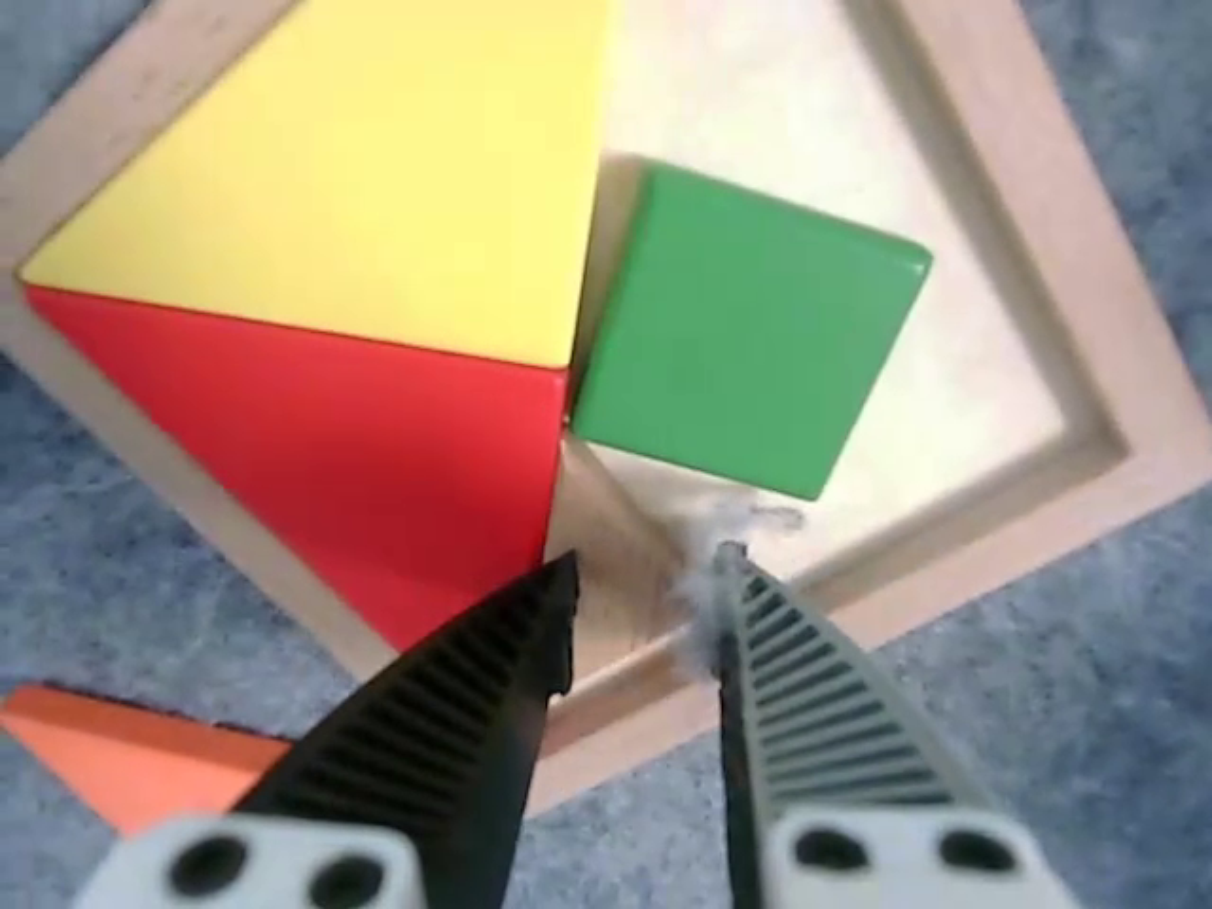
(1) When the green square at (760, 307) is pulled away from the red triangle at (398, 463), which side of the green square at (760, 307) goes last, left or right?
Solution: left
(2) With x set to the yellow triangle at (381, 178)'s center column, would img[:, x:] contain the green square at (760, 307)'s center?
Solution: yes
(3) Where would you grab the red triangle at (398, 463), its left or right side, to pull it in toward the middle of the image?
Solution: right
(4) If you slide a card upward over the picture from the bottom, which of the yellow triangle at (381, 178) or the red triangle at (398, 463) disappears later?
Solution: the yellow triangle
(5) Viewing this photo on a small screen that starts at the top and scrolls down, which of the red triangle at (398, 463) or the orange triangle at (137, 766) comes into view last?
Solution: the orange triangle
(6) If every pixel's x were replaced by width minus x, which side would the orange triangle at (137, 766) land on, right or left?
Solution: right
